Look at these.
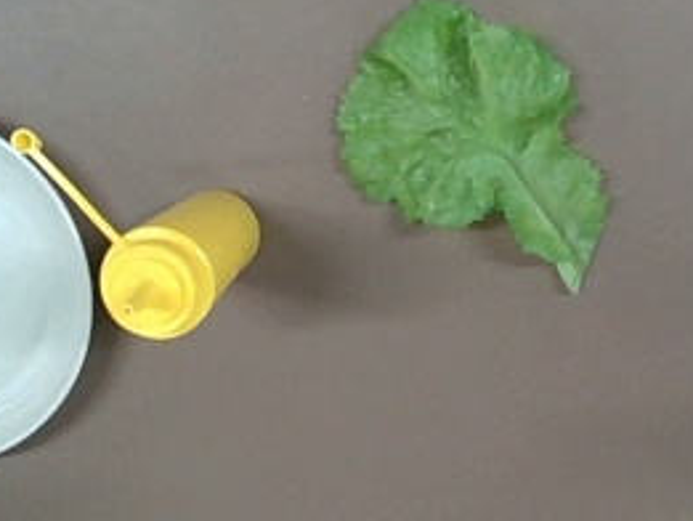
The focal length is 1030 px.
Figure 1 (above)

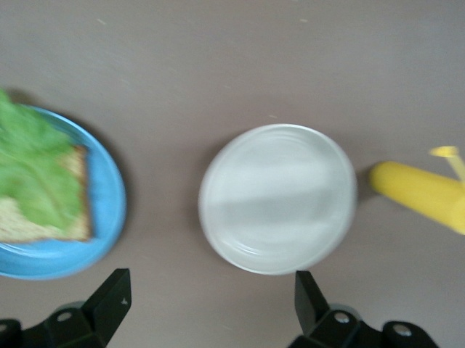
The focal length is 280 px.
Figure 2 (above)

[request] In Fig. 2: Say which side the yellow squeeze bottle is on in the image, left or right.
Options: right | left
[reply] right
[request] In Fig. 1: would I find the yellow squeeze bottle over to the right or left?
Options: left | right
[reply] left
